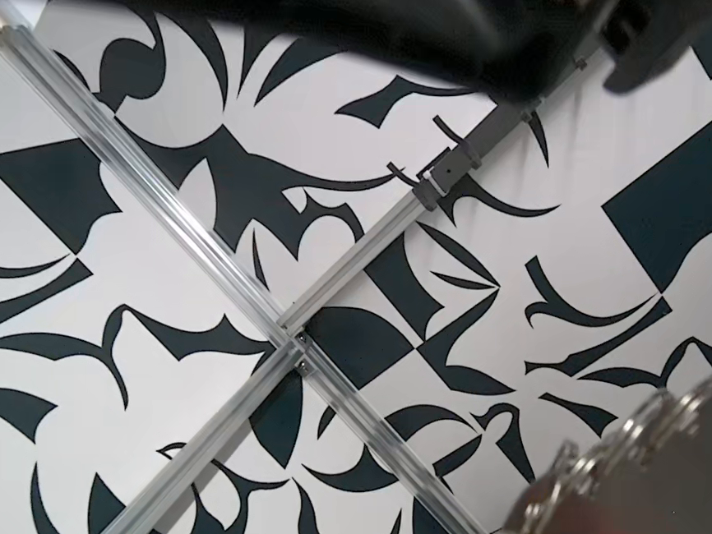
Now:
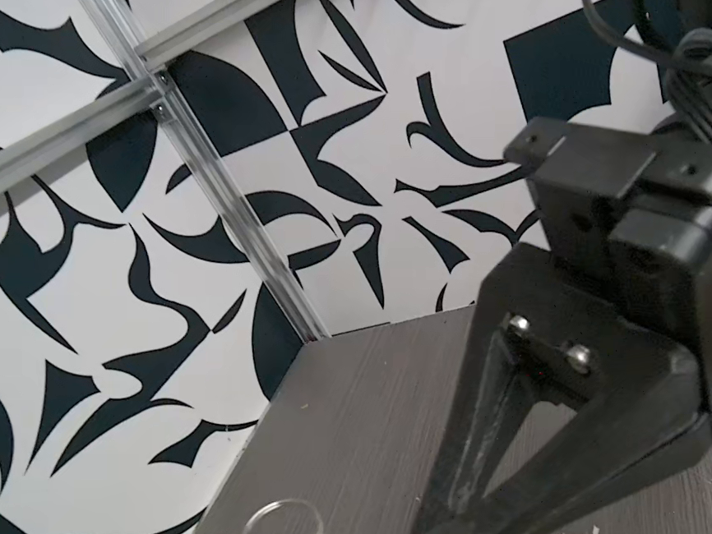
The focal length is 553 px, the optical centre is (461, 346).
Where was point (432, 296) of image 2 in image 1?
[584, 465]
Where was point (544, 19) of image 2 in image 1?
[636, 174]
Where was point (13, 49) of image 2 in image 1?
[186, 355]
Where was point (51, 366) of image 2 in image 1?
out of view
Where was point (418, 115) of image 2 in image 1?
[534, 296]
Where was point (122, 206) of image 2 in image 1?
[284, 463]
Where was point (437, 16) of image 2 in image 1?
[533, 207]
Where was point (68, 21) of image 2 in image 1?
[223, 318]
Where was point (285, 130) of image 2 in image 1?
[412, 348]
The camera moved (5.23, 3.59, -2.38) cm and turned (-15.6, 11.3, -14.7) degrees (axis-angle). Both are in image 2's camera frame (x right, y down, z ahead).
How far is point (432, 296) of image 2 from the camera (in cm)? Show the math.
Match in image 1: (584, 465)
Lens distortion: small, but non-square pixels can throw off triangulation
Estimated depth ≈ 91.5 cm
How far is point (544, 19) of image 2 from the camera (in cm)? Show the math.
Match in image 1: (636, 174)
Lens distortion: small, but non-square pixels can throw off triangulation
Estimated depth ≈ 64.4 cm
